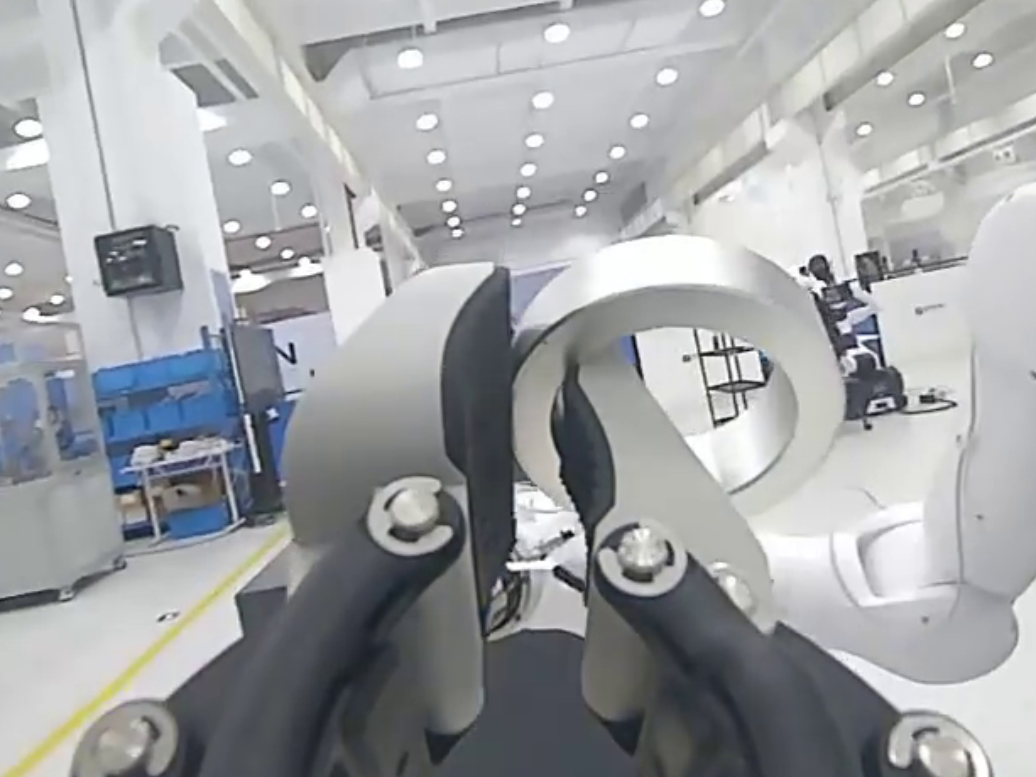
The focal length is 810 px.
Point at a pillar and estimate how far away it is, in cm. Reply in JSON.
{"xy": [125, 129], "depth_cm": 614.6}
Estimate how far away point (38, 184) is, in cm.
710.9
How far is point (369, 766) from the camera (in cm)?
7.9
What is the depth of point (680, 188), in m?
8.69
